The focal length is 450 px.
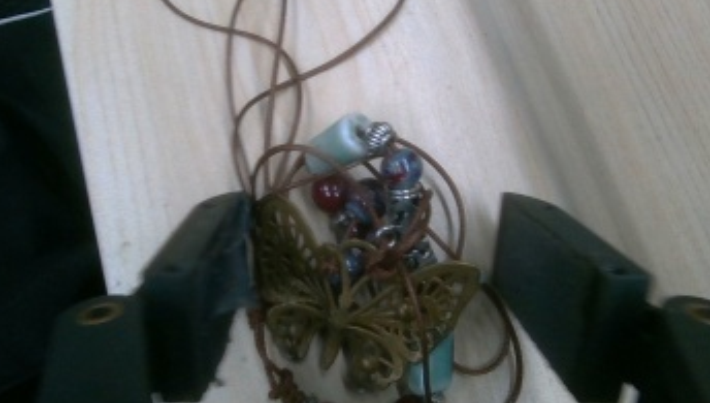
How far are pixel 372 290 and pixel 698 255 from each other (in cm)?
8.1

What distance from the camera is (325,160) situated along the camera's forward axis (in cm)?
9.5

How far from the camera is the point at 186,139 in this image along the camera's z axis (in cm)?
10.9

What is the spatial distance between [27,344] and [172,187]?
119 millimetres

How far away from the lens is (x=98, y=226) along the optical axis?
104 millimetres

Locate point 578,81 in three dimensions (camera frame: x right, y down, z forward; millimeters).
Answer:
(57, -31, 118)

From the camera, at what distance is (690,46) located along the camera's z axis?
0.12m

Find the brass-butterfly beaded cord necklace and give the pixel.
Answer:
[362,302]

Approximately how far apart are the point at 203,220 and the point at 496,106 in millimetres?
78

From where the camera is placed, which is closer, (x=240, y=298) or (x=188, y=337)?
(x=188, y=337)

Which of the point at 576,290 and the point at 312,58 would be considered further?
the point at 312,58

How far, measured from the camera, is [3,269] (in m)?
0.18

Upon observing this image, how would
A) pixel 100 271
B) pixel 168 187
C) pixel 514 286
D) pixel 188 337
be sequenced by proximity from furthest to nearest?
pixel 100 271
pixel 168 187
pixel 514 286
pixel 188 337

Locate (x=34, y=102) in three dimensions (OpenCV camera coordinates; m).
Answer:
(-0.161, -0.050, 0.213)

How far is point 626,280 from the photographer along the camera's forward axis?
6.4cm

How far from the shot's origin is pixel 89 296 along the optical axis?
0.18m

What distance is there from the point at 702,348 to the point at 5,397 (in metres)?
0.22

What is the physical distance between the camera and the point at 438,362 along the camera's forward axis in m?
0.09
